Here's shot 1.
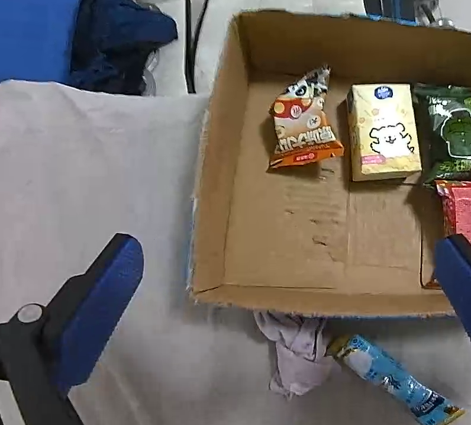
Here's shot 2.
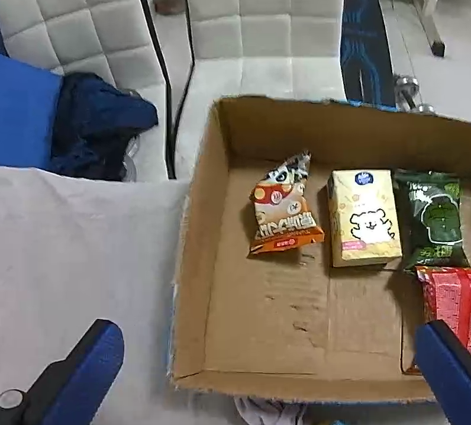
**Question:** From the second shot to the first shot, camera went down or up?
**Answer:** down

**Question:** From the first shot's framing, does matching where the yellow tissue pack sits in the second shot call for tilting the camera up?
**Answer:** yes

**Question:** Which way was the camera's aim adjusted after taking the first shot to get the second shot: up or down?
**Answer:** up

